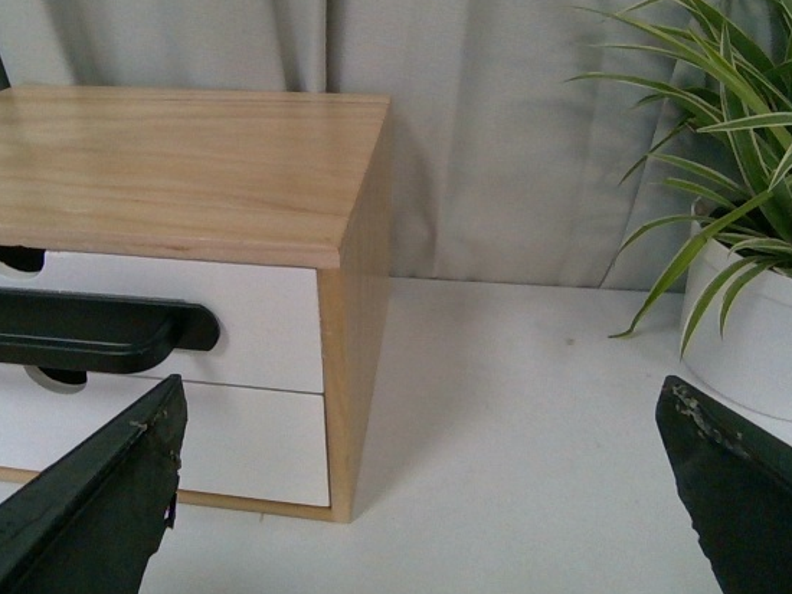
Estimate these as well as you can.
fingertips → the drawer seen at (264,304) ... 7.4 in
